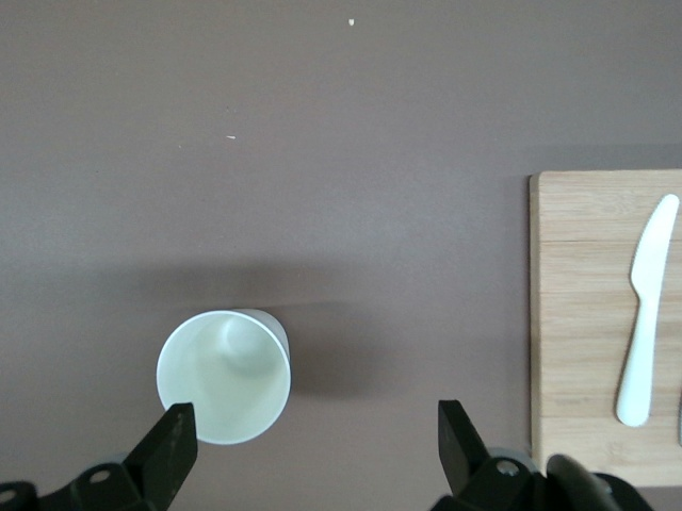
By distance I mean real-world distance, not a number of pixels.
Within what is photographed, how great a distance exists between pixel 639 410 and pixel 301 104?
13.38 inches

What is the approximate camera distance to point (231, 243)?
31.1 centimetres

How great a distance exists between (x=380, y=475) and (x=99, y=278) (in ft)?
0.86

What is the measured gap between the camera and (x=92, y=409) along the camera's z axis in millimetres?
309

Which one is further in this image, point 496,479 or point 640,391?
point 640,391

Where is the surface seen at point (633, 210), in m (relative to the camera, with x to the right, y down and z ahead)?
(0.216, -0.035, 0.304)

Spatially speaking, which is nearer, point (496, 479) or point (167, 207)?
point (496, 479)

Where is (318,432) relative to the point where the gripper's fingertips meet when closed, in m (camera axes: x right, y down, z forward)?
(-0.008, 0.074, 0.150)

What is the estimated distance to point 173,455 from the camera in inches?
5.10

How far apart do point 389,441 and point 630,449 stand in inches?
7.09

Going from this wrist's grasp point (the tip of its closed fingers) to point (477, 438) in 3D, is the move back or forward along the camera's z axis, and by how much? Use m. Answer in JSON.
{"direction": "back", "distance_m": 0.044}

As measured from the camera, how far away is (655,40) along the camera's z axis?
31.8 cm

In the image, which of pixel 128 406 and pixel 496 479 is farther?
pixel 128 406

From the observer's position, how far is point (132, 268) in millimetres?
309

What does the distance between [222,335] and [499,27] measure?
31.5 cm

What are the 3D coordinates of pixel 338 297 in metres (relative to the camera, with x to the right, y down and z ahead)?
(-0.004, 0.031, 0.313)

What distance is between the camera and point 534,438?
31.3 centimetres

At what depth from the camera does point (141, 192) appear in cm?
30.9

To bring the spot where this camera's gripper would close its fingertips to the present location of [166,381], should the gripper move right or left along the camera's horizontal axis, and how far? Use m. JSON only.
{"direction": "left", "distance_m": 0.089}

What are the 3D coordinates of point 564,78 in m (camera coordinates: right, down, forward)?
(0.171, -0.139, 0.316)

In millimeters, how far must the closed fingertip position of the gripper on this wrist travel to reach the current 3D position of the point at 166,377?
113

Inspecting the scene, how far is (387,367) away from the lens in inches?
12.38

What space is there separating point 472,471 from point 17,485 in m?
0.12

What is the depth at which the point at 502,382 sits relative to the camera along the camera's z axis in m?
0.32

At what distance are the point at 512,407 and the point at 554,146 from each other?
205mm
